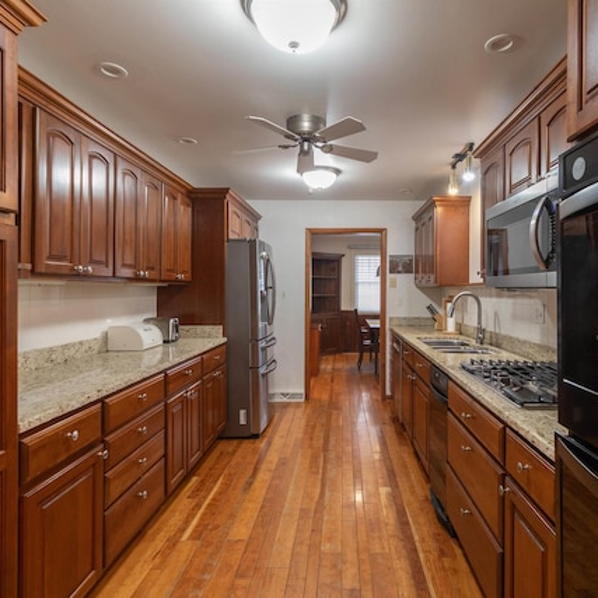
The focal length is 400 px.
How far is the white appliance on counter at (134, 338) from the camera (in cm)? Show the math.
Endpoints: (106, 338), (162, 335)
Physical span: about 39.8 cm
Span in pixels = sqrt((162 - 106)^2 + (338 - 335)^2) = 56 px
Depth = focal length * physical span / span in pixels = 400 * 39.8 / 56 = 284.3 cm
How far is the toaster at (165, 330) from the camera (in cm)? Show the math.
Endpoints: (142, 321), (179, 321)
Physical span: about 31.5 cm
Span in pixels = 179 - 142 = 37 px
Depth = focal length * physical span / span in pixels = 400 * 31.5 / 37 = 340.5 cm
